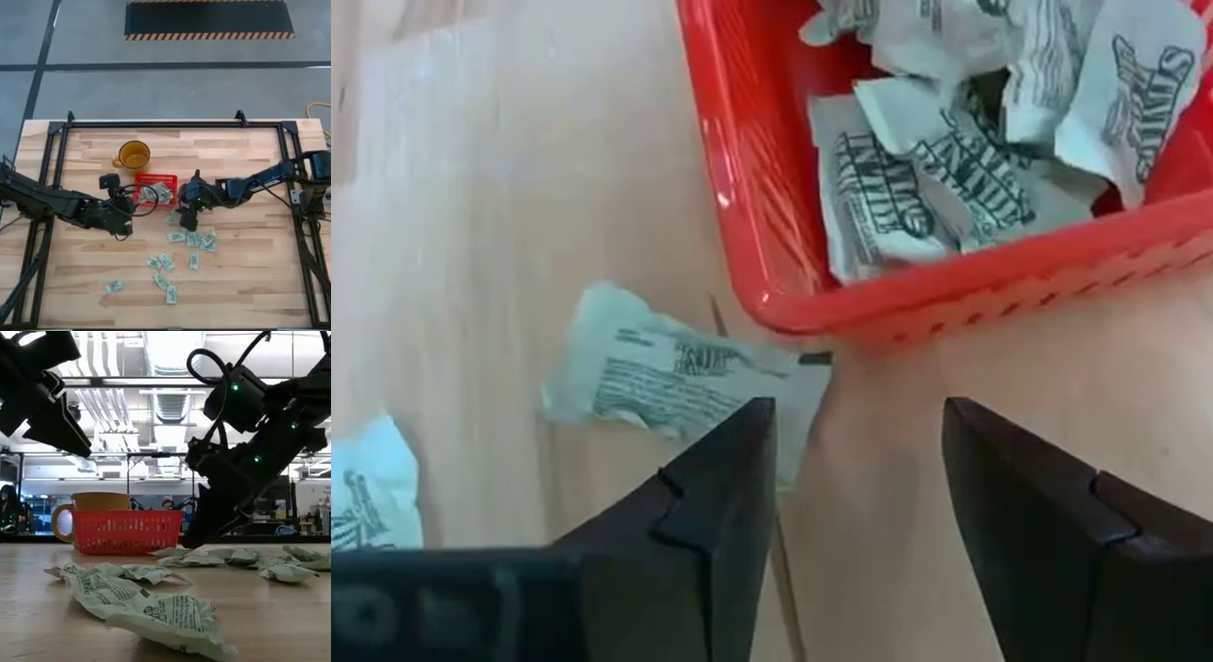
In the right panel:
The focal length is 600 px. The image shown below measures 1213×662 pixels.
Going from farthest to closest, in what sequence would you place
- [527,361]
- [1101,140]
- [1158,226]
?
[527,361] > [1101,140] > [1158,226]

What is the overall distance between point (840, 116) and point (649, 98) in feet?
0.192

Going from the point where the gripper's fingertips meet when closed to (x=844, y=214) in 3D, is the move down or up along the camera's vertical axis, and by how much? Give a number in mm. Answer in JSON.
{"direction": "up", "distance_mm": 42}

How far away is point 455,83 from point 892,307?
0.163 meters

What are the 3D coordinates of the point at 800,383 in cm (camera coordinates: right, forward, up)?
(0.6, 11.5, -1.0)

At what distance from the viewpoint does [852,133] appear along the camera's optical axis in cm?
12.5

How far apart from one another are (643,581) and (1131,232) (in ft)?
0.209

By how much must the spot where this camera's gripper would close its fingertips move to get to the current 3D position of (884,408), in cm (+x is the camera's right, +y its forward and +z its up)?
(0.4, 1.1, 0.3)

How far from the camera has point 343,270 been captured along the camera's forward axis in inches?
6.20

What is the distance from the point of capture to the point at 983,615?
103mm

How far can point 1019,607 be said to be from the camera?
76 mm

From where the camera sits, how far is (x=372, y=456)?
132mm

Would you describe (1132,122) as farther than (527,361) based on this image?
No

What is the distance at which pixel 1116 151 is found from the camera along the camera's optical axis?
0.360 ft

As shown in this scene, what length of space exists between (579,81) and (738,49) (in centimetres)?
8.4

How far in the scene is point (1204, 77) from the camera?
121 mm

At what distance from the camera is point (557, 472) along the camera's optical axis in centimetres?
12.7

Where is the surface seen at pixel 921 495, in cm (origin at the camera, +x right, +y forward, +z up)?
(2.8, 11.2, -3.1)

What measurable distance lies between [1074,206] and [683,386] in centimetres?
8.5

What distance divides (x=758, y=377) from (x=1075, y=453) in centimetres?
6.2

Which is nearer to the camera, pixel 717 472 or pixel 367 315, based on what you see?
pixel 717 472

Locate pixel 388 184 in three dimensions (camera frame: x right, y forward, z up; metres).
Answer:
(-0.101, 0.165, 0.039)

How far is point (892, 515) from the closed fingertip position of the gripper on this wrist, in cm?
1.8

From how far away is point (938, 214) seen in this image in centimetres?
11.6

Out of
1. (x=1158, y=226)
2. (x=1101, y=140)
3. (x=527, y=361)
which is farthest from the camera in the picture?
(x=527, y=361)

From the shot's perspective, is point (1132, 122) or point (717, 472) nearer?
point (717, 472)

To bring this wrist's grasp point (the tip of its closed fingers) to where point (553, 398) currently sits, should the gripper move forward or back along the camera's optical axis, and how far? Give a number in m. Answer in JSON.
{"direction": "forward", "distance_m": 0.026}
